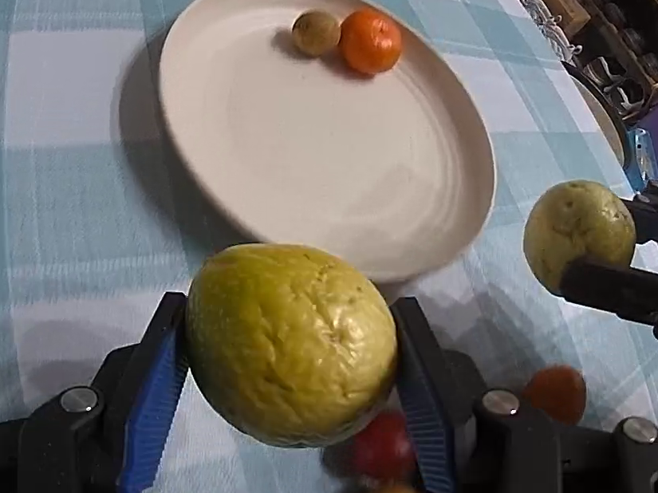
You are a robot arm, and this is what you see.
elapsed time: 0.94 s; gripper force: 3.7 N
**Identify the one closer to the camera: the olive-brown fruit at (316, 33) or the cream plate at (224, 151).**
The cream plate

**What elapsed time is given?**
The elapsed time is 0.94 s.

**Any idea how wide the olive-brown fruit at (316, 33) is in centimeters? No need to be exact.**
3 centimetres

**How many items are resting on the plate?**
There are two items on the plate.

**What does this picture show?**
A gripper holds a wrinkled yellow-green fruit over a checked cloth, near a cream plate with two small round items on it, while another gripper holds a similar-looking fruit at the right.

